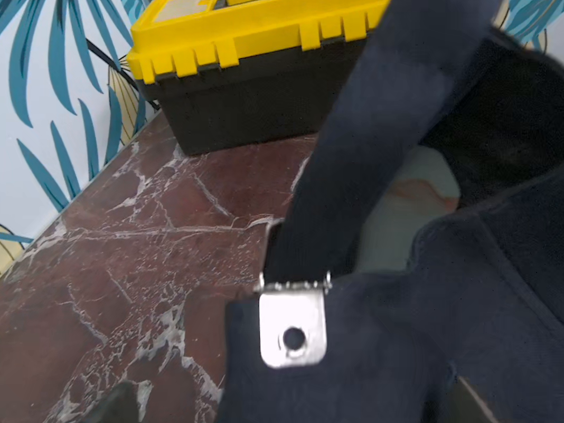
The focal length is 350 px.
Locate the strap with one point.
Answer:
(389, 96)

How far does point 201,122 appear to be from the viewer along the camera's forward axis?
0.501 meters

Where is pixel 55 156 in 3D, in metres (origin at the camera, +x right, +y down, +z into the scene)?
(-0.340, -0.079, 0.541)

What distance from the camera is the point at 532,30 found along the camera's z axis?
0.508 metres

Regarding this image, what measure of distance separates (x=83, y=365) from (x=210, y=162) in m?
0.284

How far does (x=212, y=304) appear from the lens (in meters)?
0.362

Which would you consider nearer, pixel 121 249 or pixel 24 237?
pixel 121 249

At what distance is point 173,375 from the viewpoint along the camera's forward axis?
32.2 centimetres

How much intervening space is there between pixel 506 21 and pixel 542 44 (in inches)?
2.66

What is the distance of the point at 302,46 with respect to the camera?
413 millimetres

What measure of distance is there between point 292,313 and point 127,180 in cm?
51.8

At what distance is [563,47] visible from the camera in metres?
0.510

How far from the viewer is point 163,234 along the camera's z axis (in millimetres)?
446

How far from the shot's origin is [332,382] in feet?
0.285

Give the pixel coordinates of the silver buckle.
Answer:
(293, 327)

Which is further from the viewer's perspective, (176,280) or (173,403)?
(176,280)

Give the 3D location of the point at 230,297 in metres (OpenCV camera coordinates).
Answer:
(-0.051, 0.080, 0.362)

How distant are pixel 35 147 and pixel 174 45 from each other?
260 millimetres

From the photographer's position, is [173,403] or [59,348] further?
[59,348]
